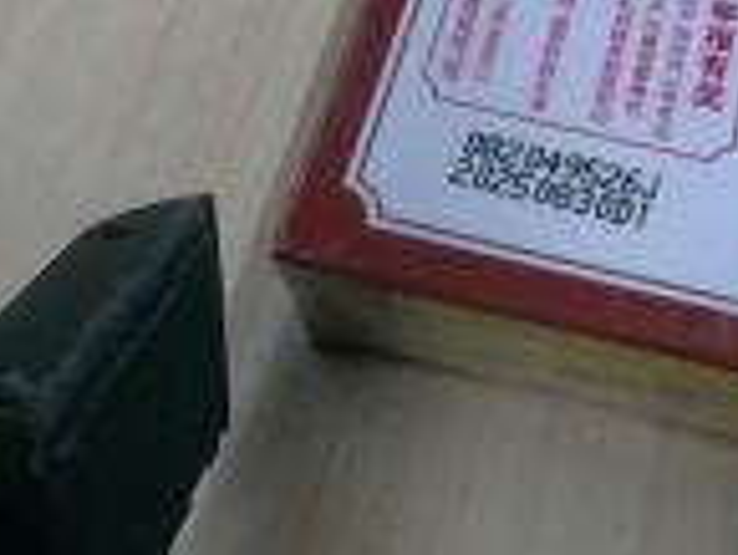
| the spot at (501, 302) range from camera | 10 centimeters |
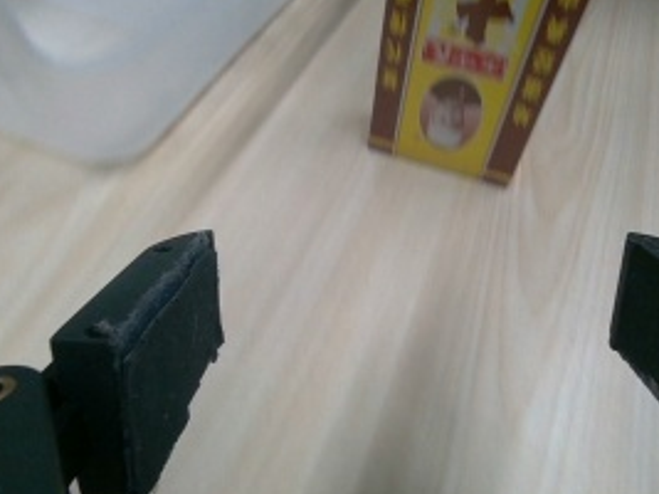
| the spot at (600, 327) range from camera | 18 centimeters |
